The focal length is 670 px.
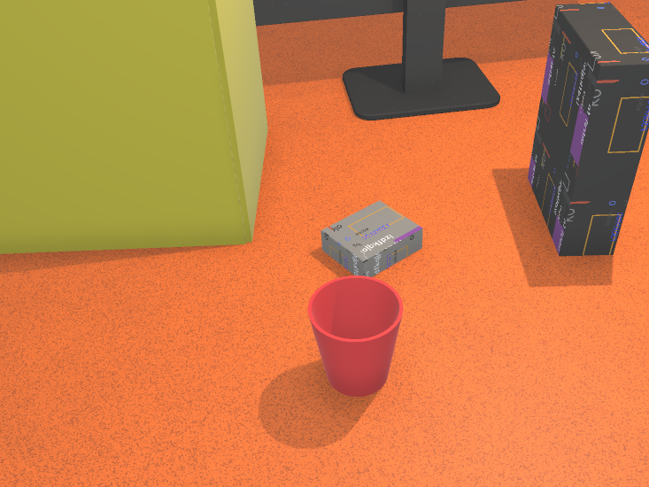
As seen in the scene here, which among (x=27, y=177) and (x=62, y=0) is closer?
(x=62, y=0)

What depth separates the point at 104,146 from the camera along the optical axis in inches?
26.80

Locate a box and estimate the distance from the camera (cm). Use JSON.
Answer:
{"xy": [591, 125], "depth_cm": 61.6}

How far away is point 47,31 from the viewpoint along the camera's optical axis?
0.61m

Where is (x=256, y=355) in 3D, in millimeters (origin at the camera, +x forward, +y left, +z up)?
(625, 64, -105)

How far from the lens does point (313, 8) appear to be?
942 mm

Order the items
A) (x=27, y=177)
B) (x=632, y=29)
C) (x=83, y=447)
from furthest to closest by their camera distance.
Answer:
(x=27, y=177)
(x=632, y=29)
(x=83, y=447)

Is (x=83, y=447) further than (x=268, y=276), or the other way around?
(x=268, y=276)

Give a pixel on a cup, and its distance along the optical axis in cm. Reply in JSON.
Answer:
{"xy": [356, 319], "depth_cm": 60.2}

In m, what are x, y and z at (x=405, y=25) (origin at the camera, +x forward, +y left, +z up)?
(0.952, -0.116, 0.311)

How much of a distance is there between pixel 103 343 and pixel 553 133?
20.29 inches

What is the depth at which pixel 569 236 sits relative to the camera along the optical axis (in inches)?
27.43

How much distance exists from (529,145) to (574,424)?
0.45m

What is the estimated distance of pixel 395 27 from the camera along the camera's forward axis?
1.25m

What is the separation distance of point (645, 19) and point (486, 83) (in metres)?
0.42

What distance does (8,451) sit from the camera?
55.6 centimetres

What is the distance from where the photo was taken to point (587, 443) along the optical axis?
0.53m

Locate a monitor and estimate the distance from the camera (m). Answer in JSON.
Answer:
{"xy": [420, 37], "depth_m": 0.960}

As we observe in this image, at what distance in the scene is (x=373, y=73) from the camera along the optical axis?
107.5cm

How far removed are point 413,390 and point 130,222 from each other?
366 millimetres
